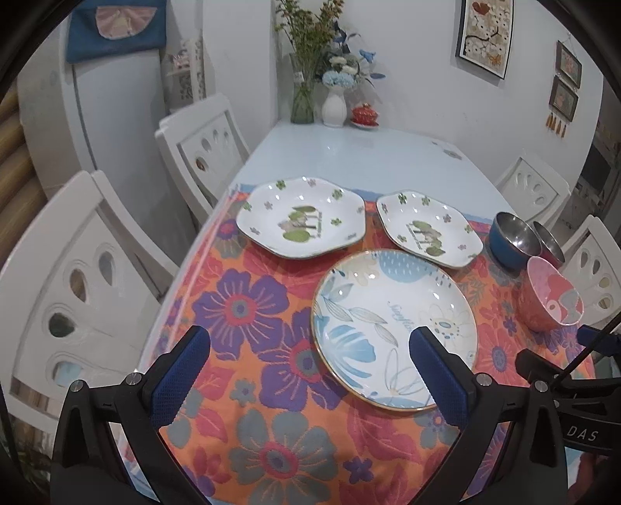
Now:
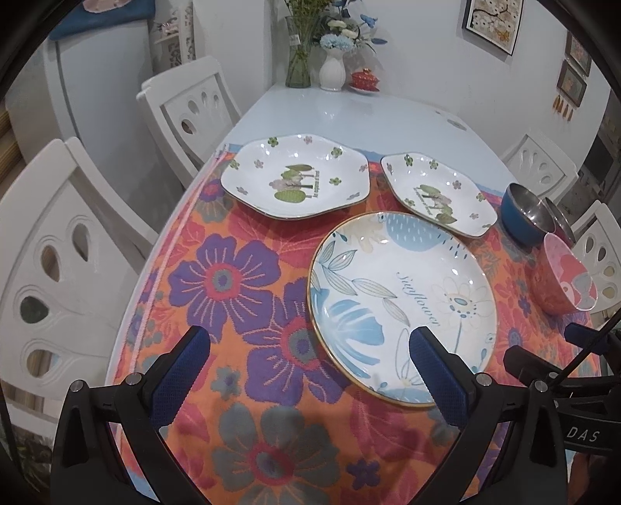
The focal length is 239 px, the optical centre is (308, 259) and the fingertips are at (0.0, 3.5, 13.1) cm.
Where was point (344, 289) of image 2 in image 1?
[342, 316]
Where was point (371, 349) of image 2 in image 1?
[364, 365]
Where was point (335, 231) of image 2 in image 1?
[334, 268]
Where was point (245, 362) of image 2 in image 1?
[260, 376]
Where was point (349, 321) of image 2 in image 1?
[346, 342]
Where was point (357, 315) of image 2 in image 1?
[352, 338]
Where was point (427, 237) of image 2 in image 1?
[415, 270]
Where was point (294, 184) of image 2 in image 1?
[300, 225]
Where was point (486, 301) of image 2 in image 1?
[468, 323]
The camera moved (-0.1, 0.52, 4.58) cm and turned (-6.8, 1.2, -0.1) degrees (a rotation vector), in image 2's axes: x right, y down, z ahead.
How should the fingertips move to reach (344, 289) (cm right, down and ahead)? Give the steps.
In image 1: (342, 316)
Lens distortion: small
With the camera's turn undone = (342, 316) rotated by (6.8, -1.2, 0.1) degrees = (336, 287)
Disparity in x = 336 - 344 = -8 px, too small to triangulate
Estimated depth: about 21.6 cm
Right of the camera = (x - centre x) * depth / focal length = (344 - 308) * 21.6 / 239 = 3.3 cm
Down from the camera = (y - centre y) * depth / focal length = (289 - 259) * 21.6 / 239 = 2.7 cm
From the fingertips = (right, down, depth) - fingertips = (3.3, 2.7, 21.6) - (0.0, 3.5, 13.1) = (3.3, -0.8, 8.5) cm
Is that point where the fingertips would close? no
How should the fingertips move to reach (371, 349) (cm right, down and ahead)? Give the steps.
In image 1: (364, 365)
Lens distortion: too large to triangulate
Estimated depth: about 18.4 cm
Right of the camera: about 5.3 cm
Down from the camera: about 7.5 cm
From the fingertips = (right, down, depth) - fingertips = (5.3, 7.5, 18.4) - (0.0, 3.5, 13.1) = (5.3, 4.0, 5.3) cm
Is that point where the fingertips would close? no
